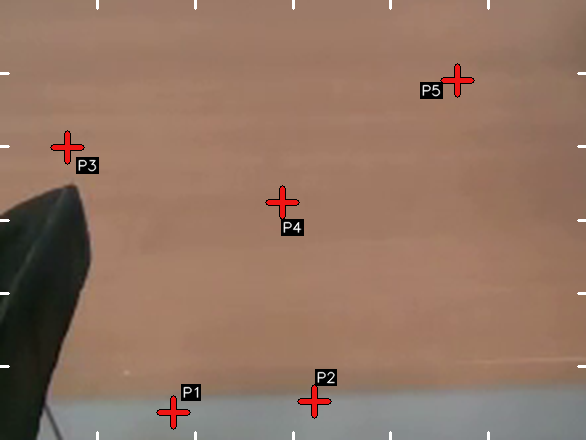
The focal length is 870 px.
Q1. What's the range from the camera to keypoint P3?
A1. approx. 52.5 cm

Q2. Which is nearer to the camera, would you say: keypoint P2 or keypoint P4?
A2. keypoint P2

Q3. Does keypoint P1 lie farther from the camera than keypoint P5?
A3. no

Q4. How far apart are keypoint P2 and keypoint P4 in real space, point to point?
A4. approx. 12.9 cm

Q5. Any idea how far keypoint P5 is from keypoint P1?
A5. approx. 29.5 cm

